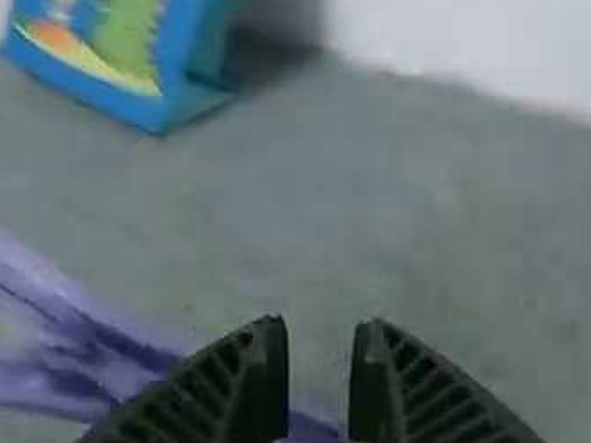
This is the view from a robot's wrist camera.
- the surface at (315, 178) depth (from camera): 474 mm
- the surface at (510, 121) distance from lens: 492 mm
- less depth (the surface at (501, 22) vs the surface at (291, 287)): the surface at (291, 287)
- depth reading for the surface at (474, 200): 438 mm
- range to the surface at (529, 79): 502 mm
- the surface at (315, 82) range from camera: 565 mm
